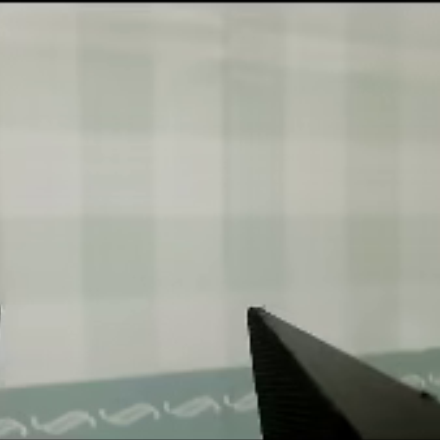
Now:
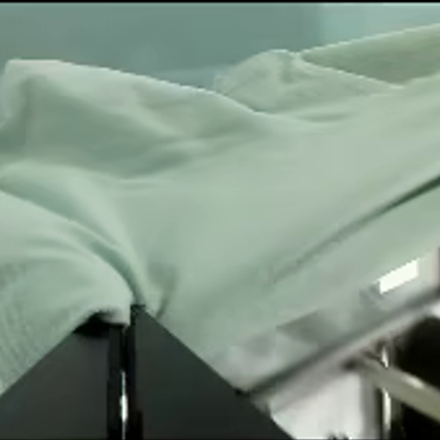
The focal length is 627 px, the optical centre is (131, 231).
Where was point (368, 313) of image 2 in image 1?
out of view
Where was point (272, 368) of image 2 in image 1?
out of view
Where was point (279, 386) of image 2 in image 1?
out of view
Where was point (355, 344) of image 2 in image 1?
out of view
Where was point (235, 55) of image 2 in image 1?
out of view
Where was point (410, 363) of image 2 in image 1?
out of view
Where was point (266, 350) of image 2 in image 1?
out of view
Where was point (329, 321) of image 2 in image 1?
out of view
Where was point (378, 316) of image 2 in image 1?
out of view
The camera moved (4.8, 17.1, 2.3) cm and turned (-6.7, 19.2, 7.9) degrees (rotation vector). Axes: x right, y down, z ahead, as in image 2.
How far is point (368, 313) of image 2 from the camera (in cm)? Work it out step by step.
In image 1: out of view, so can't triangulate
Depth ≈ 60.6 cm
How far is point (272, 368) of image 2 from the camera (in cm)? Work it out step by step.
In image 1: out of view, so can't triangulate
Depth ≈ 51.8 cm
